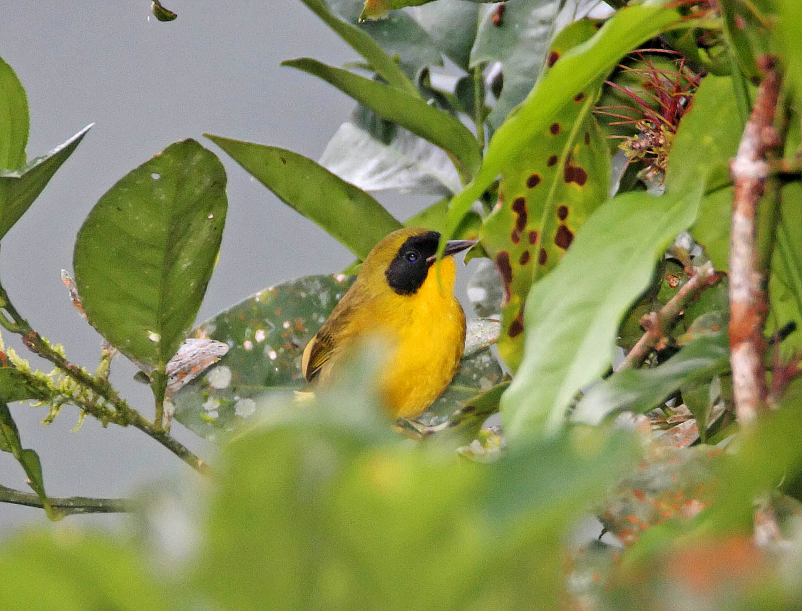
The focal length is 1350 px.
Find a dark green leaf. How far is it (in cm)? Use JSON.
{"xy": [588, 303], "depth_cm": 33.3}
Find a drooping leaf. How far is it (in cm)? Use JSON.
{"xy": [545, 198], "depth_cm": 43.6}
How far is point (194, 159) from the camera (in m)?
0.44
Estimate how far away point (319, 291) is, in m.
0.55
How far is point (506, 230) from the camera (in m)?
0.43
